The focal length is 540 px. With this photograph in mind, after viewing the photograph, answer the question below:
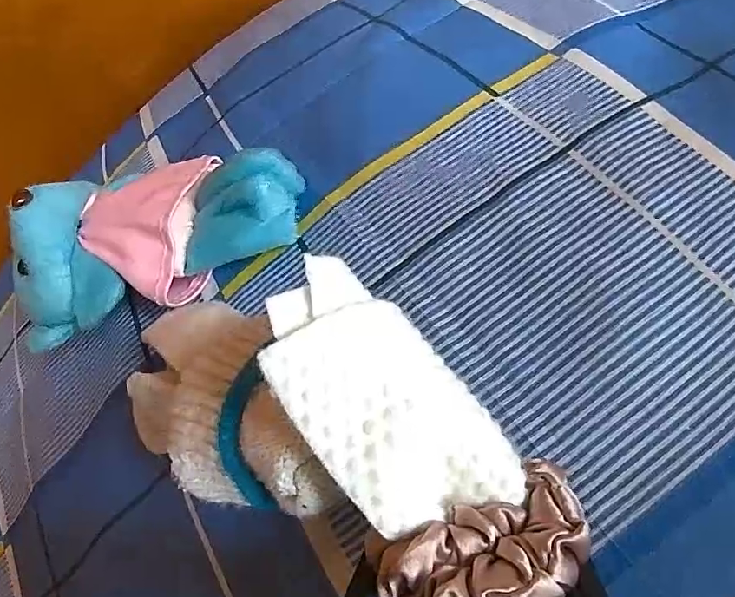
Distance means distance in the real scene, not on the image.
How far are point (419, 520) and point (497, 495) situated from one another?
0.016 m

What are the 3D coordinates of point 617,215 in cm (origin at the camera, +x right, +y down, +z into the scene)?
(7.5, -2.8, 15.1)

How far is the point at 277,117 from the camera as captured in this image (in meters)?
0.249

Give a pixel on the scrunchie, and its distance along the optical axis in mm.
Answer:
(485,570), 84 mm

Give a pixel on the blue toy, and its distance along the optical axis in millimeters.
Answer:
(78, 258), 201 millimeters

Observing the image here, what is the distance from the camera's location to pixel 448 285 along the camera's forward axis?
0.534 feet

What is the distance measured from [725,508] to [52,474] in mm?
261

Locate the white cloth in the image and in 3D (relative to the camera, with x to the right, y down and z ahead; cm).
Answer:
[390,406], at (0.4, 1.9, 9.5)

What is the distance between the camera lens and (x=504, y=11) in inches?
8.93

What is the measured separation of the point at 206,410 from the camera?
0.125m

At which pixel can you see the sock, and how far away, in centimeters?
(217,406), 12.3 centimeters

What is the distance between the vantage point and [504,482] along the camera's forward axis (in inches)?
3.68

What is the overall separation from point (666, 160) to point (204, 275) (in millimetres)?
176

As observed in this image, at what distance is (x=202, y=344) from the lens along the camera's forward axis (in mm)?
145

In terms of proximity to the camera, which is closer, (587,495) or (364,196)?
(587,495)

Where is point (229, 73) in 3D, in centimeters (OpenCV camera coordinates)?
(-8.8, -14.0, 30.1)

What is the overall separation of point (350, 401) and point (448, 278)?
0.079 meters

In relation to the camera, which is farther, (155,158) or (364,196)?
(155,158)

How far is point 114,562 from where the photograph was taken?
170 millimetres

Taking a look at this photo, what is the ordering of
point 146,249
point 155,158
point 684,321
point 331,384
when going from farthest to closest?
point 155,158
point 146,249
point 684,321
point 331,384

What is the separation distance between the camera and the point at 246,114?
0.862ft
